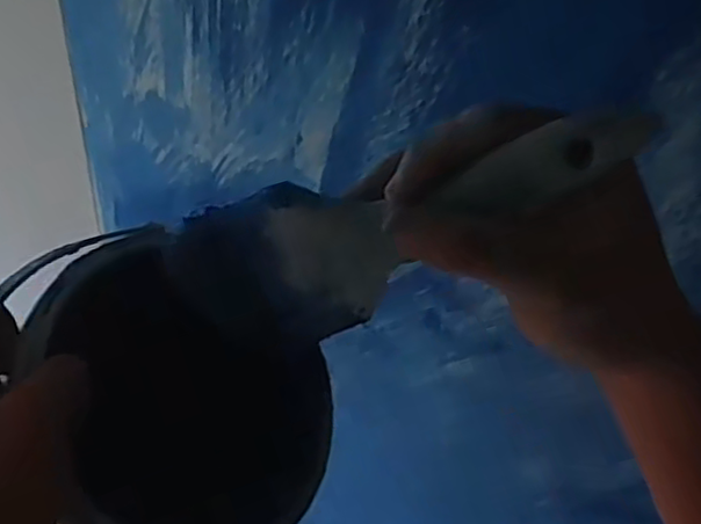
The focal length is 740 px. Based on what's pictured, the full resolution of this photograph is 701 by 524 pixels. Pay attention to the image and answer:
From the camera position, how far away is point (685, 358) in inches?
11.50

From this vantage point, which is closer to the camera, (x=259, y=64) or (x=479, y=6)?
(x=479, y=6)

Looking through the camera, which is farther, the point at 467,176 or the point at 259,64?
the point at 259,64

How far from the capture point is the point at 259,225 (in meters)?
0.282

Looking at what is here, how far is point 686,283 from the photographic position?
1.451 feet

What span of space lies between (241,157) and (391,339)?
190 millimetres

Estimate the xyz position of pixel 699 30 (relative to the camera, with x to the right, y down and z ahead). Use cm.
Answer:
(17.0, -11.3, 36.3)

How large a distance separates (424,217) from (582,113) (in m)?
0.197

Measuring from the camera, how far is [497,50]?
1.389 ft

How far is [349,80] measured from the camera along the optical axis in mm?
488

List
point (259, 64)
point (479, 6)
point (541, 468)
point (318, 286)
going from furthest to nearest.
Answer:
point (541, 468), point (259, 64), point (479, 6), point (318, 286)

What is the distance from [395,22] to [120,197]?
35.5 centimetres

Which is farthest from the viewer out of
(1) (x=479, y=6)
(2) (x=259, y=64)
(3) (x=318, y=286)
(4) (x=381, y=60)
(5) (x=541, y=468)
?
(5) (x=541, y=468)

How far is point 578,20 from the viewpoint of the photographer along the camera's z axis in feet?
1.282

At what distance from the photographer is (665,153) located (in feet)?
1.333

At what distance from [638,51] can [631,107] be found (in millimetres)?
30

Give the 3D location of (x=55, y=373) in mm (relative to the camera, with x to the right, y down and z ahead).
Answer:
(-114, 43, 287)

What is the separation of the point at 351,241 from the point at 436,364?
34.1cm

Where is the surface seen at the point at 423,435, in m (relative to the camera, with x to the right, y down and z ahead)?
(0.064, 0.152, 0.652)

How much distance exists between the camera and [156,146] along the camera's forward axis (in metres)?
0.624

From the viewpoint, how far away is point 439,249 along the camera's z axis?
26.5 cm

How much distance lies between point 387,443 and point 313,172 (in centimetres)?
28.4

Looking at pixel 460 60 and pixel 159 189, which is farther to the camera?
pixel 159 189
